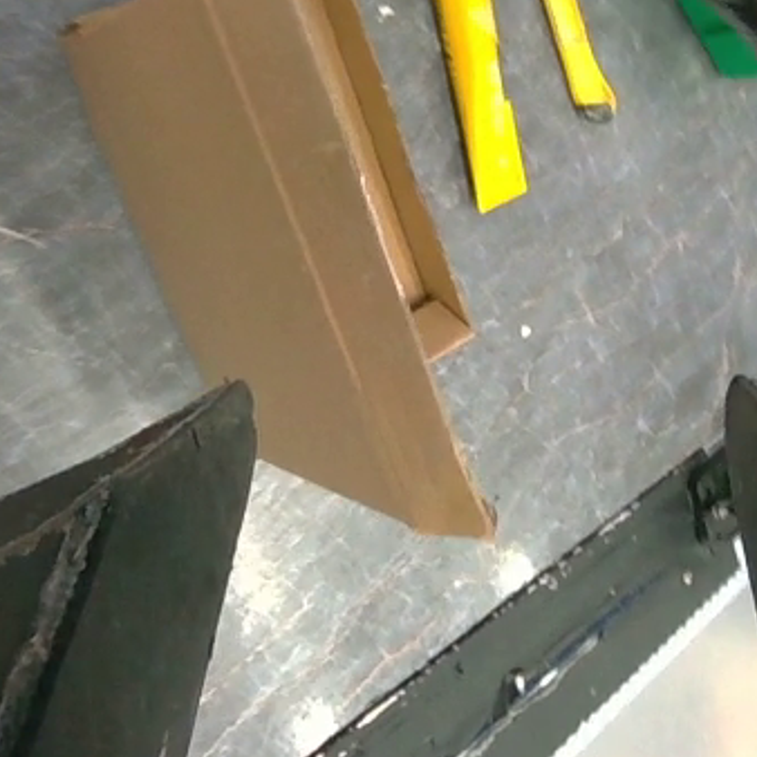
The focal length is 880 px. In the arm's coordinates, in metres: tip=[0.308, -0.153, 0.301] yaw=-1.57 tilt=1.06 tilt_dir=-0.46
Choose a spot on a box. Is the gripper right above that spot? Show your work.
Box: pixel (234, 92)
Where the gripper would land: (76, 347)
Error right in the picture ≈ 0.011 m
Error up in the picture ≈ 0.083 m
Picture right, in the arm's axes = (cos(yaw), sin(yaw)) = (cos(-1.57), sin(-1.57)) = (0.001, -1.000)
Picture up, in the arm's axes = (-sin(yaw), cos(yaw)) = (1.000, 0.001)
Move = error right · picture right + error up · picture up = 0.011 · (0.001, -1.000) + 0.083 · (1.000, 0.001) = (0.083, -0.011) m
New position = tip + move = (0.308, -0.153) + (0.083, -0.011) = (0.391, -0.164) m
Distance to move = √(0.083² + (-0.011)²) = 0.084 m
Lined up (within 0.02 m)? 0.084 ≥ 0.02, so no
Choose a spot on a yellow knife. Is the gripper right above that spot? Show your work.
Yellow knife: pixel (592, 95)
Where the gripper would land: (76, 347)
Error right in the picture ≈ 0.299 m
Error up in the picture ≈ 0.152 m
Picture right, in the arm's axes = (cos(yaw), sin(yaw)) = (cos(-1.57), sin(-1.57)) = (0.001, -1.000)
Picture up, in the arm's axes = (-sin(yaw), cos(yaw)) = (1.000, 0.001)
Move = error right · picture right + error up · picture up = 0.299 · (0.001, -1.000) + 0.152 · (1.000, 0.001) = (0.152, -0.299) m
New position = tip + move = (0.308, -0.153) + (0.152, -0.299) = (0.460, -0.452) m
Distance to move = √(0.152² + (-0.299)²) = 0.335 m
Lined up (within 0.02 m)? 0.335 ≥ 0.02, so no
